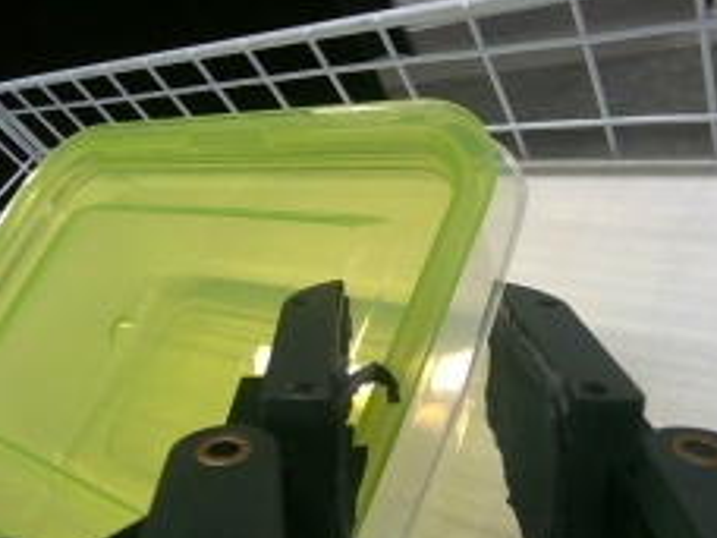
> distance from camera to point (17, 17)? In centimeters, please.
112.0 cm.
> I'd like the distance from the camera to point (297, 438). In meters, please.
0.074 m.
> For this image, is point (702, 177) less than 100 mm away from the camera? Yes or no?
No.
